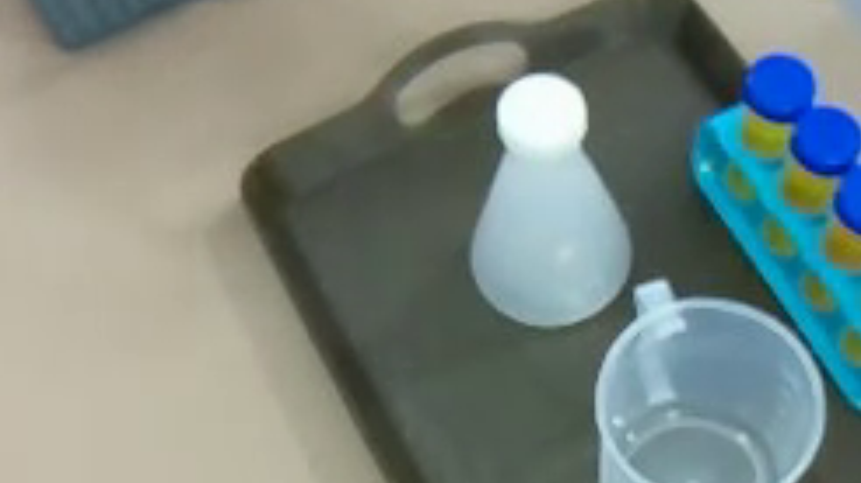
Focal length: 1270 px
1. At which pixel can you see the flask, and how far away, in millimeters? Answer 'n/a' if you can't see it.
(x=544, y=208), 587mm
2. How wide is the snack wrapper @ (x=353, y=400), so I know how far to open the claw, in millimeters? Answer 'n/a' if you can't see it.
n/a
